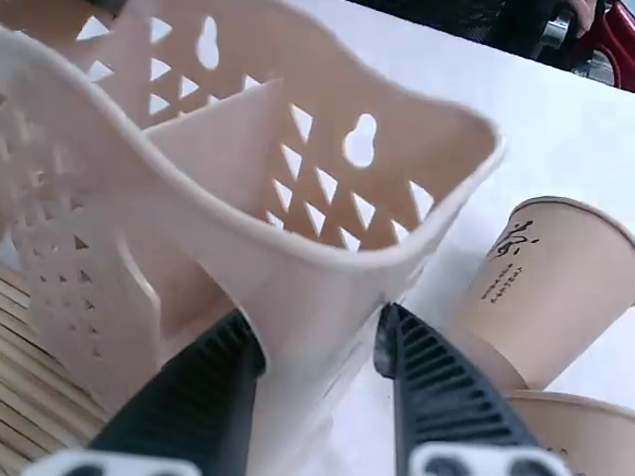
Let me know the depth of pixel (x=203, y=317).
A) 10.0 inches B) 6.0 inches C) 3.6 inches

A

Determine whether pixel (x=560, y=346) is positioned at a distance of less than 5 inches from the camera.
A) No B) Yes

A

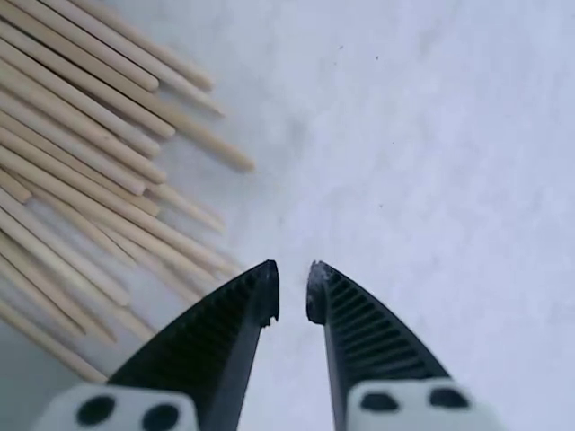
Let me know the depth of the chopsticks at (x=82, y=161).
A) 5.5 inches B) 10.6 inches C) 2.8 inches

A

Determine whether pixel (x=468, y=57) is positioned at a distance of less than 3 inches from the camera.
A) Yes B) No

B

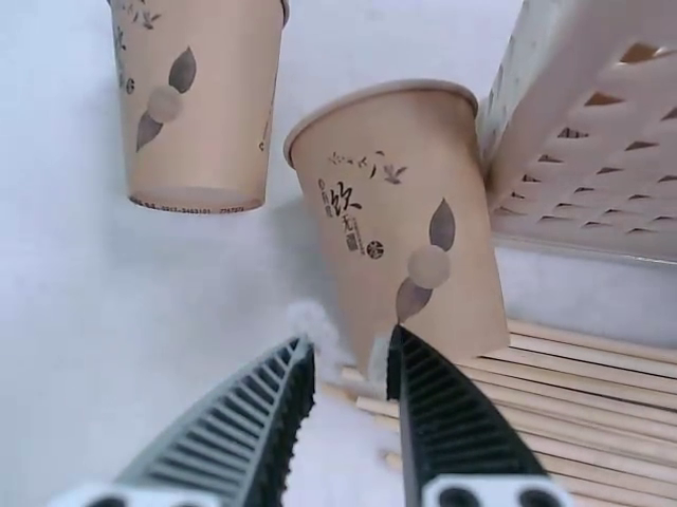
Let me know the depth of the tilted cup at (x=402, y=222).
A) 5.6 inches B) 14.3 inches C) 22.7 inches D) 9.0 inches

A

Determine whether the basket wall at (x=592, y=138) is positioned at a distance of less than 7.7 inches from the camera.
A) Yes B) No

A

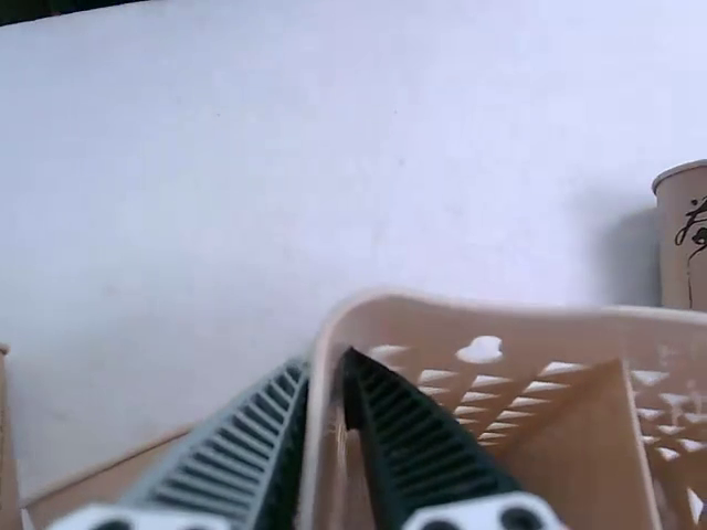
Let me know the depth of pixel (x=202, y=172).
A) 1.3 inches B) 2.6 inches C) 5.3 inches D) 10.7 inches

D

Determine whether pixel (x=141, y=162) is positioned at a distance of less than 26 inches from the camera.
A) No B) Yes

B

